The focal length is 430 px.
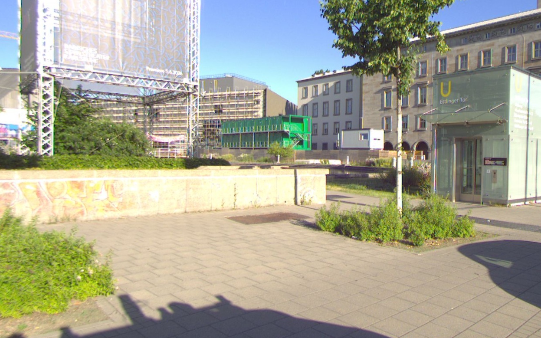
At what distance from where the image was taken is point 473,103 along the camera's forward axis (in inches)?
529

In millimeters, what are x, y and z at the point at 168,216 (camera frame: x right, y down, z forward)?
(-2002, 921, 8975)

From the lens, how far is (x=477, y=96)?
43.6 ft

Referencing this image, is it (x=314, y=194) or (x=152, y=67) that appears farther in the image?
(x=152, y=67)

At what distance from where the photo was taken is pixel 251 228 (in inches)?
310

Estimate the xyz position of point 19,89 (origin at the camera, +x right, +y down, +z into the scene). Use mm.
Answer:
(-9653, -2999, 18009)

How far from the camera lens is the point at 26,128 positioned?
1850 centimetres

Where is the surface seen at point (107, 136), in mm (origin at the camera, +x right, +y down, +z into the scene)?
(-5554, -1091, 15658)

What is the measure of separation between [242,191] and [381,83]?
221ft

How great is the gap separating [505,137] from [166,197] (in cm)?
1004

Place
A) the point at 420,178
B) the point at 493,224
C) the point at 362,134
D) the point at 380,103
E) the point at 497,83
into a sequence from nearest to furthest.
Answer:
the point at 493,224 → the point at 497,83 → the point at 420,178 → the point at 362,134 → the point at 380,103

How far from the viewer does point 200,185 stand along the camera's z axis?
32.5ft

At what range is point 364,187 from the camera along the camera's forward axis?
17.6 meters

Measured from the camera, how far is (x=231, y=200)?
10.4m

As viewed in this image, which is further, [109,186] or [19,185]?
[109,186]

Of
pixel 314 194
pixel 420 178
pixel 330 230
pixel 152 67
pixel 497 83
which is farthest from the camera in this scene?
pixel 420 178

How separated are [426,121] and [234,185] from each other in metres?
12.5

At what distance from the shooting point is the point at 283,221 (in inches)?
343

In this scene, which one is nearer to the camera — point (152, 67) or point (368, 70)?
point (368, 70)

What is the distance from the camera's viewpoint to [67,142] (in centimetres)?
1471

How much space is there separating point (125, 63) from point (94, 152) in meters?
3.13

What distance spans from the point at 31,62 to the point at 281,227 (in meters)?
12.0

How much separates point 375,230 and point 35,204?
5.96 meters
